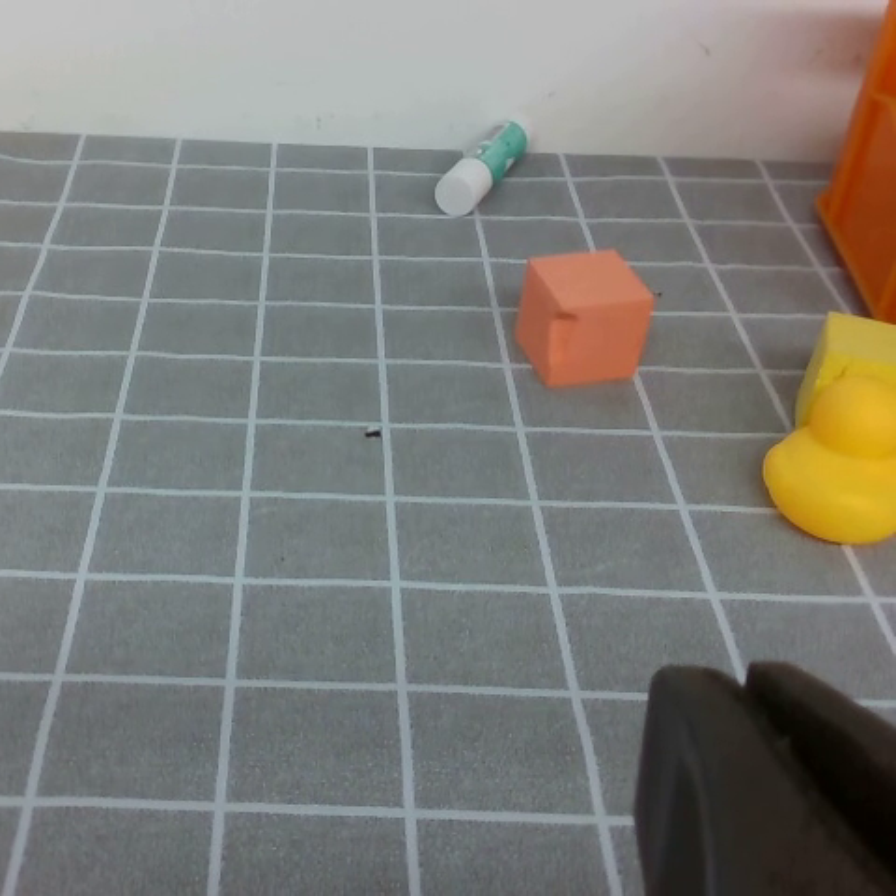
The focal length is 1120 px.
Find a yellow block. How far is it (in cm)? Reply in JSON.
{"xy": [855, 344], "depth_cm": 40.5}
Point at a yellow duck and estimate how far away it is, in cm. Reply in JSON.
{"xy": [831, 475], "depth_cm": 37.7}
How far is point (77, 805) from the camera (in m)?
0.302
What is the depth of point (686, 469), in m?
0.412
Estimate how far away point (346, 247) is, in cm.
53.4
